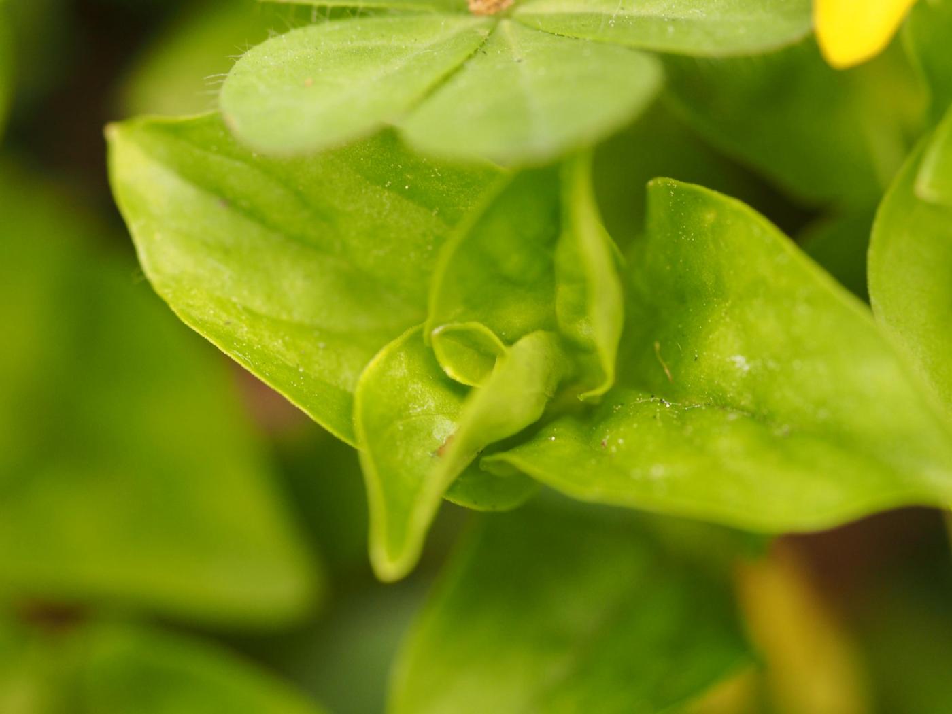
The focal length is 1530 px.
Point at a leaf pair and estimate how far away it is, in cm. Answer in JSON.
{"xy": [491, 347], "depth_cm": 4.0}
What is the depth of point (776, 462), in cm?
3.6
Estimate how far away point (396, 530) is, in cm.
3.6
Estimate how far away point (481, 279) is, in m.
0.039
